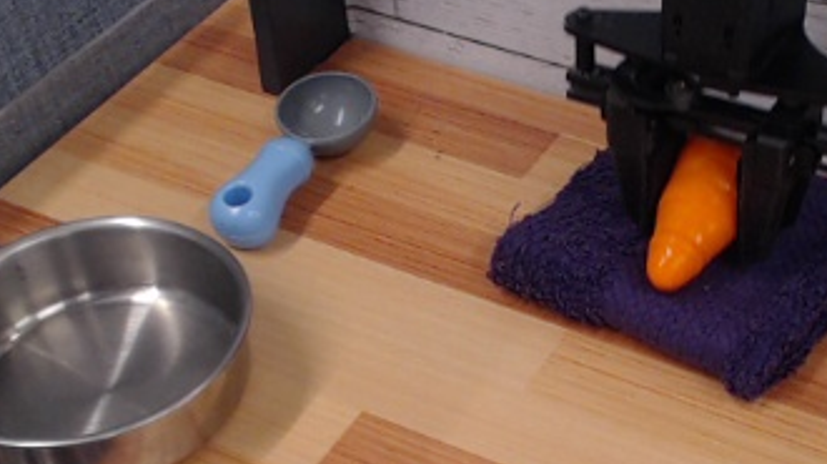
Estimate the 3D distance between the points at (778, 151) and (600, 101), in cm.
6.7
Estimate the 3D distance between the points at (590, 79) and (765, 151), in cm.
6.7
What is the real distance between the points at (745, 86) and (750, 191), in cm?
3.5
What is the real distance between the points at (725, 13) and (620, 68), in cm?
5.0
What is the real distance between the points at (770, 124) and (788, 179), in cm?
1.9
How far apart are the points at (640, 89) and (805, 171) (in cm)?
5.8
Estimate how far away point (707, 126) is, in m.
0.474
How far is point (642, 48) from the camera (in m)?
0.464
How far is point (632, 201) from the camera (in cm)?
49.8
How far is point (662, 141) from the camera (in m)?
0.496
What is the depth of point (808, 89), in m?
0.447
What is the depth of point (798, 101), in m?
0.462
